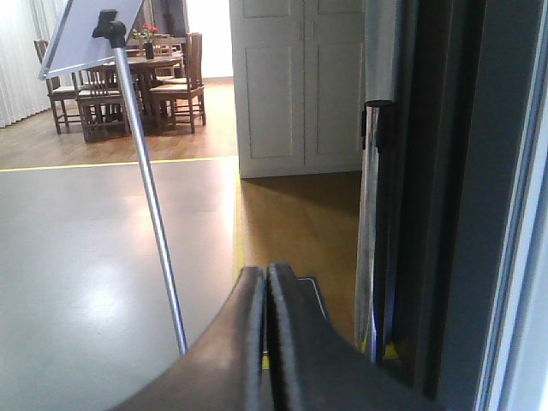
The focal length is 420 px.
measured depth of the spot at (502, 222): 12 inches
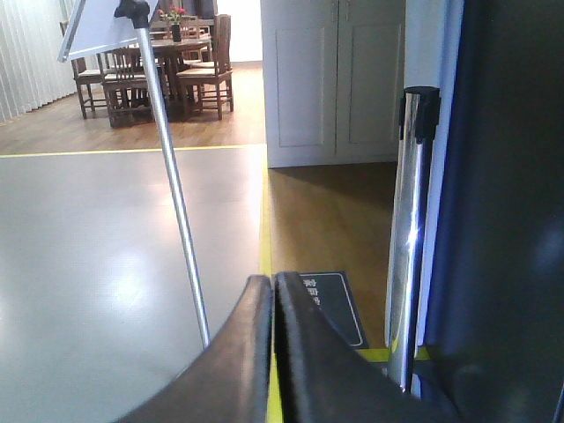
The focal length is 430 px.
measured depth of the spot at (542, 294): 29 inches
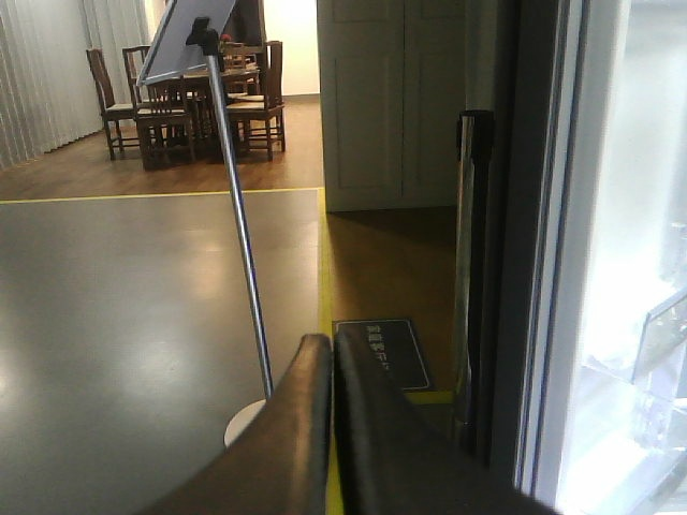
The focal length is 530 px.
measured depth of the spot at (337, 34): 114 inches
